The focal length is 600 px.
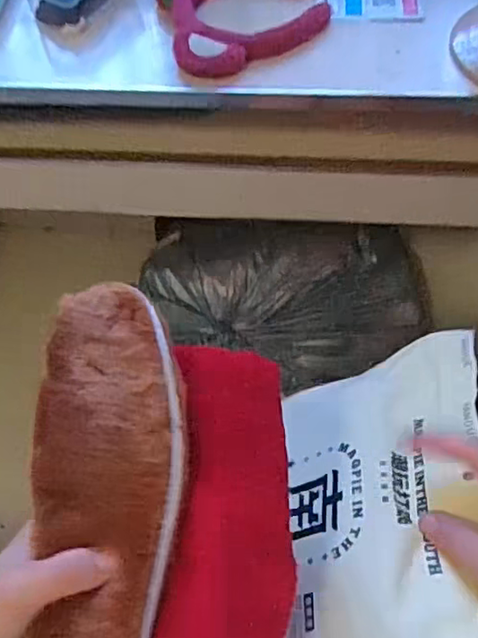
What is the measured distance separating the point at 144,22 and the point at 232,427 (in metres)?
0.563

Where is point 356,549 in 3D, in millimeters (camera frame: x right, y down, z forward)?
(73, 144, 363)

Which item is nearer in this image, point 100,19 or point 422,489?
point 422,489

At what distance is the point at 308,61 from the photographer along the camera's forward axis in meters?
0.622

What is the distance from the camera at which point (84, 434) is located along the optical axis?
0.303 m

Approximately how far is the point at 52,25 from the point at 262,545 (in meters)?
0.588

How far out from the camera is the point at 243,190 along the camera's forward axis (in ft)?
3.271

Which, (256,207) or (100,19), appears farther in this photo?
(256,207)

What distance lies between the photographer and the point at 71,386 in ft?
1.030

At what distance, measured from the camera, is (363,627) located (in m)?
0.333

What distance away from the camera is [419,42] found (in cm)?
62.5

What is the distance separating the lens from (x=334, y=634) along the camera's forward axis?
341 millimetres

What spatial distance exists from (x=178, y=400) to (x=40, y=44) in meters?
0.530

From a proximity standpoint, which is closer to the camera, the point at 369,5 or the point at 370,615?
the point at 370,615

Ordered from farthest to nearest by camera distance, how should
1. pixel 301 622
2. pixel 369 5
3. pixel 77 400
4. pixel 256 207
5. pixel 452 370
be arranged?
pixel 256 207 > pixel 369 5 > pixel 452 370 > pixel 301 622 > pixel 77 400

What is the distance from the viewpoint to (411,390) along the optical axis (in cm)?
44.6

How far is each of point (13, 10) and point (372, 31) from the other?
1.234ft

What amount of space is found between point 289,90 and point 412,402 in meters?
0.356

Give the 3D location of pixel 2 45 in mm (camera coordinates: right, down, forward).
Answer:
(-256, -294, 675)

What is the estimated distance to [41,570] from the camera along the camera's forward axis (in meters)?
0.295

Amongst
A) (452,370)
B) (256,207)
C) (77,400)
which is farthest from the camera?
(256,207)

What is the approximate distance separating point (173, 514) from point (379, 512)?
148mm

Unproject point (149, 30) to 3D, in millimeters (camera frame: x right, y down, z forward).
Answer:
(-102, -329, 712)
